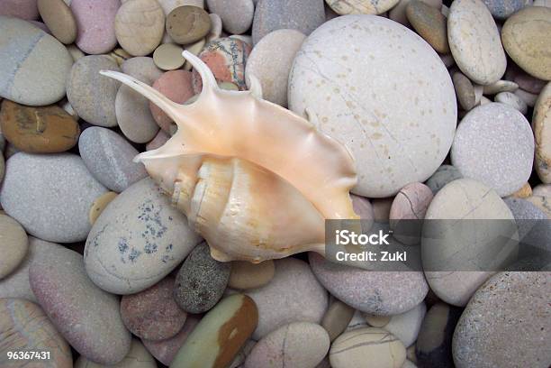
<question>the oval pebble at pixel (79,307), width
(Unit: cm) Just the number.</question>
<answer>2.7</answer>
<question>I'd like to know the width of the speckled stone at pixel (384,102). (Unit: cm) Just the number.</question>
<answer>8.6</answer>
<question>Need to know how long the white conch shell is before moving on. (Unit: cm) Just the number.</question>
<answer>12.8</answer>
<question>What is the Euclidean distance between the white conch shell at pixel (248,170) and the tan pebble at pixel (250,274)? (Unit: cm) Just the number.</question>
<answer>6.2</answer>
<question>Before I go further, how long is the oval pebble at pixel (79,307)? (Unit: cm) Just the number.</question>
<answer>5.9</answer>
